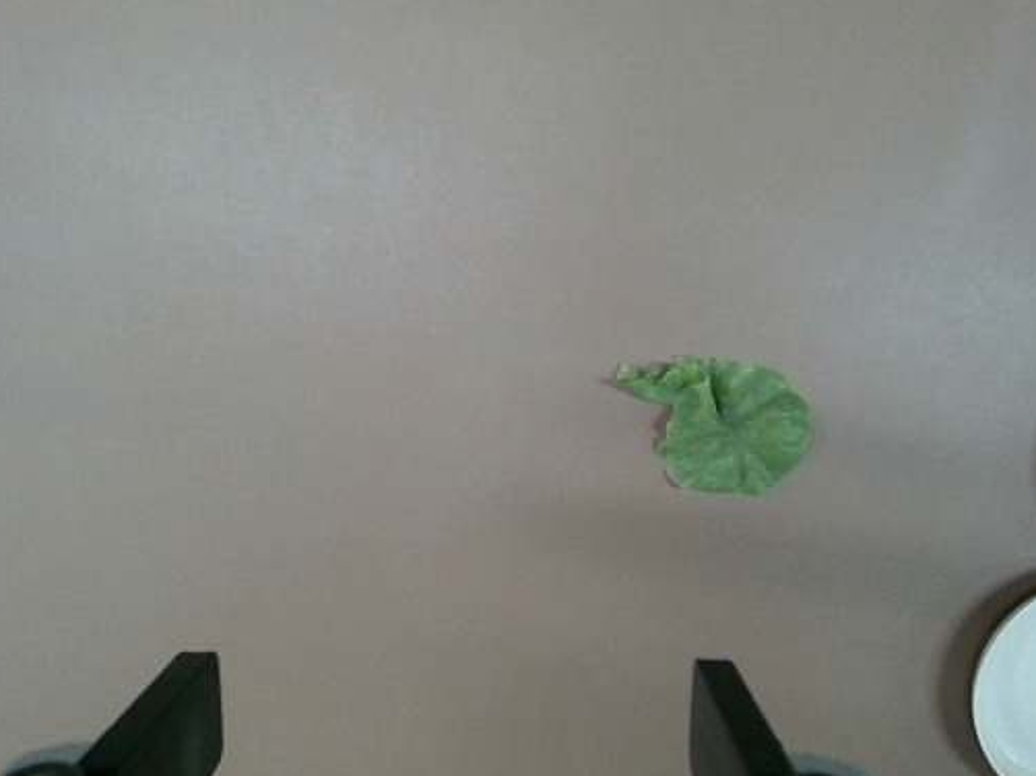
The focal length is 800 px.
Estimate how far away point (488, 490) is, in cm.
61.8
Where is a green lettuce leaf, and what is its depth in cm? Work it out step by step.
Location: (737, 434)
Endpoints: (704, 491), (718, 359)
Span in pixels = sqrt((718 - 704)^2 + (491 - 359)^2) = 133 px
Actual span: about 10.1 cm
Distance from the camera = focal length * actual span / span in pixels = 800 * 10.1 / 133 = 60.8 cm
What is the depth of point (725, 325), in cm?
60.0
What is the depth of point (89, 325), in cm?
60.5
